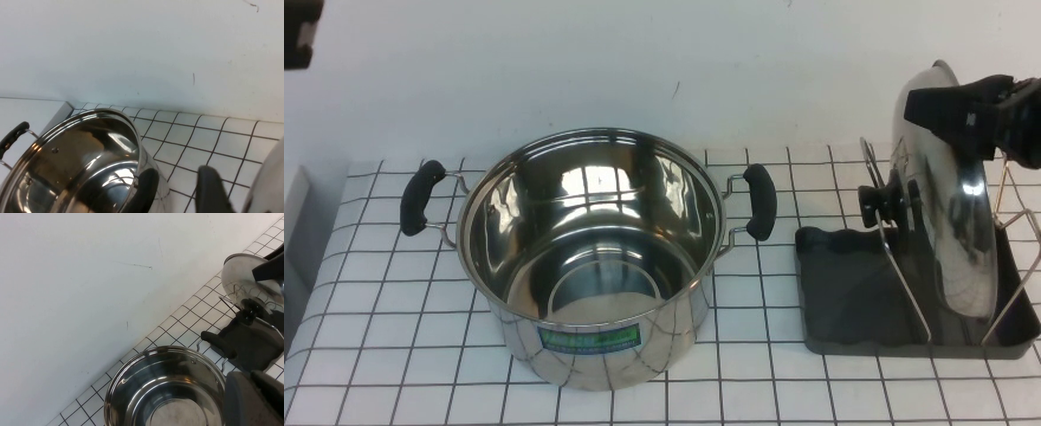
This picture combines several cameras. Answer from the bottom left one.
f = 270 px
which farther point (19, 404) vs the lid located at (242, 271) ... point (19, 404)
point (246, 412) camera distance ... 0.08 m
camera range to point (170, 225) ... 0.61 m
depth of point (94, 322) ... 0.61 m
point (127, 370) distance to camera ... 0.57 m
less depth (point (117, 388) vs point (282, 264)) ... point (282, 264)
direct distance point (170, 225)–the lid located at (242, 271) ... 0.20 m
